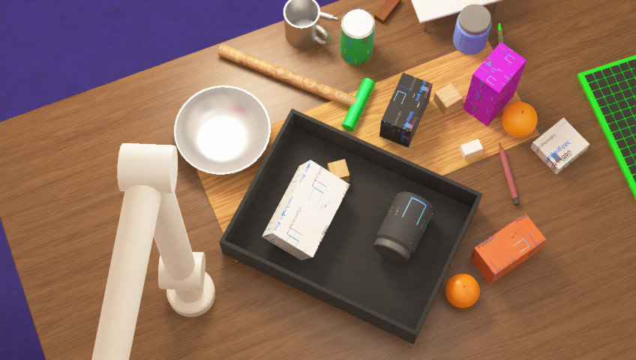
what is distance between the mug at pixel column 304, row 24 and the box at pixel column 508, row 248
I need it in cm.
About 63 cm apart.
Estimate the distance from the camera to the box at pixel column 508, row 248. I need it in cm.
Close to 209 cm.
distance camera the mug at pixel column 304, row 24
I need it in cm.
Around 233 cm.
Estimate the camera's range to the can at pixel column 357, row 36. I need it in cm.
Roughly 219 cm from the viewpoint.
